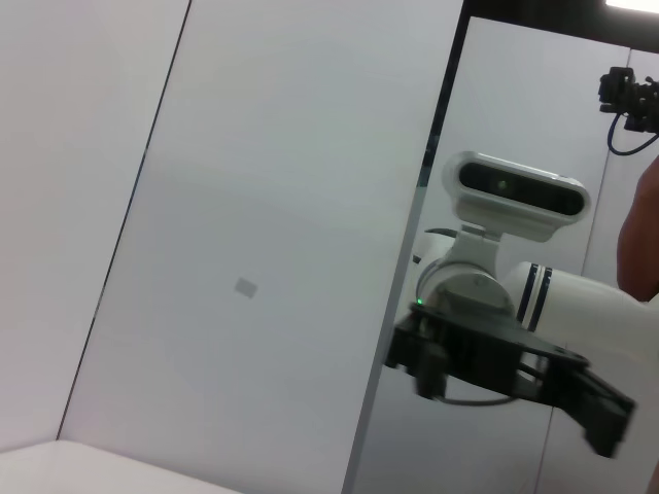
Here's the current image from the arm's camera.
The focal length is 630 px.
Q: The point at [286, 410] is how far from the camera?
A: 0.815 m.
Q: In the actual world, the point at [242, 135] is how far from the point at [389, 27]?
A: 0.265 m.
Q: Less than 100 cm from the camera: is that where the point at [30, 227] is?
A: Yes.
